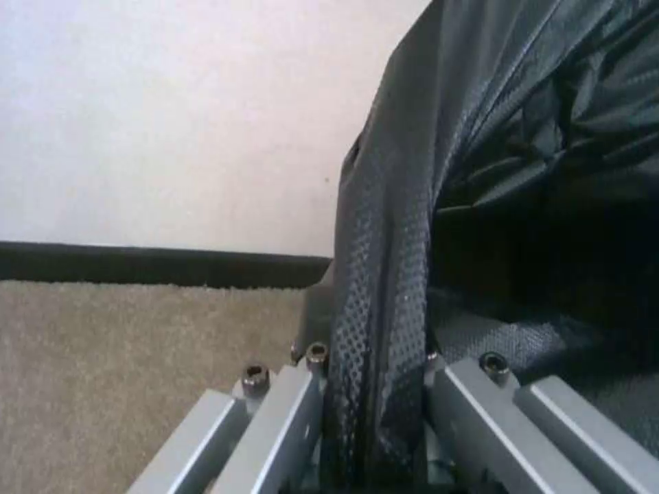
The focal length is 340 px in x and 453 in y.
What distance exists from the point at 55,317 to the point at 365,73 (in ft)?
1.533

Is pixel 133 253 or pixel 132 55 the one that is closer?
pixel 132 55

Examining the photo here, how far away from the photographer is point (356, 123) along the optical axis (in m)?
0.417

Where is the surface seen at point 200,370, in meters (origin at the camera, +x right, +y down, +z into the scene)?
(-0.177, 0.122, 0.455)

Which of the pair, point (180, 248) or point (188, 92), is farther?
point (180, 248)

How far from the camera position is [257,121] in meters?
0.395

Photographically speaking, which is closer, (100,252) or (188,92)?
(188,92)

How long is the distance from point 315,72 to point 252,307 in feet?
0.927

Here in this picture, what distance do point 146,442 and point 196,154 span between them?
26.5cm

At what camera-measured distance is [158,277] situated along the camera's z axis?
1.638ft

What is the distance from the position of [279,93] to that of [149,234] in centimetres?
24.6

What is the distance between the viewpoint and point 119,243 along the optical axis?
46.9cm

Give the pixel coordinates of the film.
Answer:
(373, 330)

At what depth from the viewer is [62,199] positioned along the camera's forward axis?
0.417 metres

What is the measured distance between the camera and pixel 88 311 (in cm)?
46.1

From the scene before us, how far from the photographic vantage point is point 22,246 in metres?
0.444

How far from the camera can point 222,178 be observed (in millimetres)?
434

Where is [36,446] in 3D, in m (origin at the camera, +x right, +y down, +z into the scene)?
(-0.326, 0.162, 0.369)
